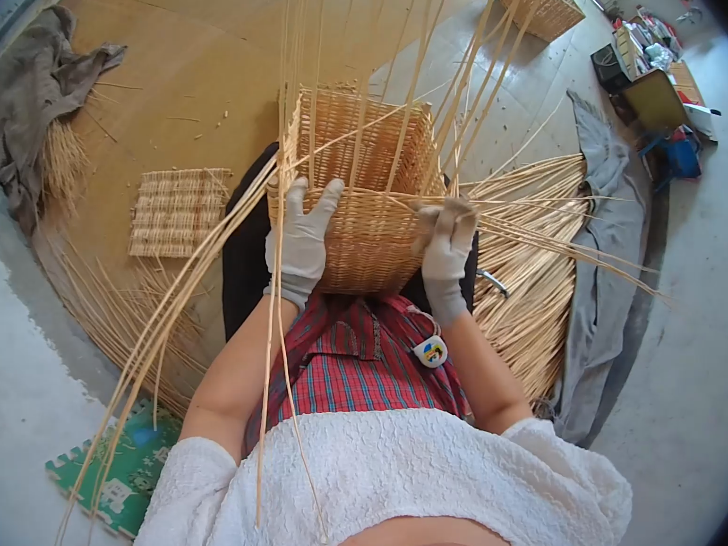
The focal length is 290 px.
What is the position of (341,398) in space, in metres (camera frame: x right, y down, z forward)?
(-0.030, 0.173, 0.373)

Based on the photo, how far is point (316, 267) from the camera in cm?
39.9

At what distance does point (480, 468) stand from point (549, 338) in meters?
0.922

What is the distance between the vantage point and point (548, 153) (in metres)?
0.971

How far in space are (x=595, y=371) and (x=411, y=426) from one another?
4.257ft

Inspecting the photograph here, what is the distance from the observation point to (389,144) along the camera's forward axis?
0.654 m

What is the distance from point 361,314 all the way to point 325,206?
227 mm

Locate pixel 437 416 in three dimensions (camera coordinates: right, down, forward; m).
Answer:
(0.077, 0.148, 0.270)

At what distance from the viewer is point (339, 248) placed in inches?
20.95

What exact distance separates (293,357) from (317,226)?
0.215m

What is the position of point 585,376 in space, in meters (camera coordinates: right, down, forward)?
(0.972, 0.442, 0.933)

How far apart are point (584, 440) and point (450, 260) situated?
1218 mm

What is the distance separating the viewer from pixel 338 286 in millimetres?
651

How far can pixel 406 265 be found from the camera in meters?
0.583

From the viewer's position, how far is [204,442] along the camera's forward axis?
23.0cm

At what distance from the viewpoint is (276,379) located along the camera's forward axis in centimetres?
43.0

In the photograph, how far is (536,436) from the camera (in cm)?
22.9

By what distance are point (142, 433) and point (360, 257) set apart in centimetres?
73.9
